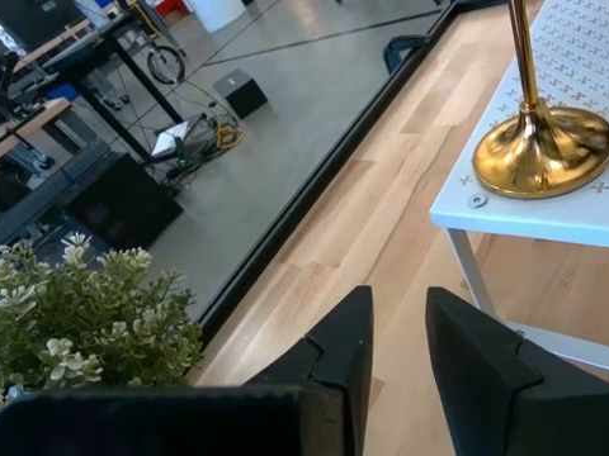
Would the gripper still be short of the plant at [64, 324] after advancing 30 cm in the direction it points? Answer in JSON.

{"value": false}

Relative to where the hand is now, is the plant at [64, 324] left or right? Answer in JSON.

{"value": "left"}

